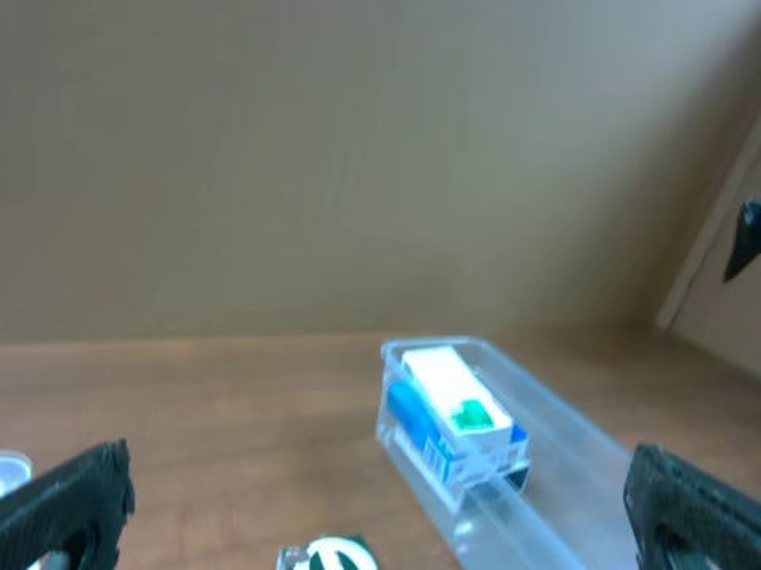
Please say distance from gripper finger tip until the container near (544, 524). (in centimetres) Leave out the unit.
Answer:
26.6
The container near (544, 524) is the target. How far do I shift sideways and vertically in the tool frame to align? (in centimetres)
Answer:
10.0 to the right, then 19.8 down
